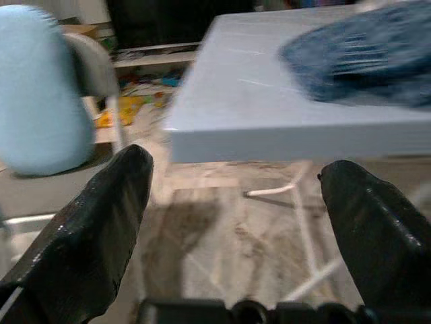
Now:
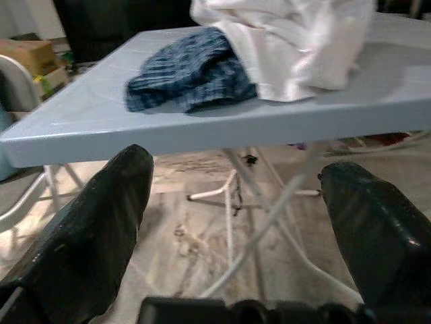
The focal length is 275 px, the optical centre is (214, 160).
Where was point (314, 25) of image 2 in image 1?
out of view
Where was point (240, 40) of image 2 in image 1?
out of view
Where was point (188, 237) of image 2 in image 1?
[250, 237]
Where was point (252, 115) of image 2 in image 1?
out of view
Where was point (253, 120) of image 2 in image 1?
out of view
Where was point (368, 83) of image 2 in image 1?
out of view
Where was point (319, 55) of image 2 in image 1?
out of view
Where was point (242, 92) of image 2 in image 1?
out of view
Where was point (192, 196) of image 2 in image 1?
[249, 193]
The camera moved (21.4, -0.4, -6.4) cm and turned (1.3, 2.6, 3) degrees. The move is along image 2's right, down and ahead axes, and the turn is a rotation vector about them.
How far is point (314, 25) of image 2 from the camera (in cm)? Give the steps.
Same point in image 1: out of view, so can't triangulate
Estimated depth ≈ 31.7 cm
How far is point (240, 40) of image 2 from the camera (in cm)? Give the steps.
Same point in image 1: out of view, so can't triangulate
Estimated depth ≈ 32.3 cm
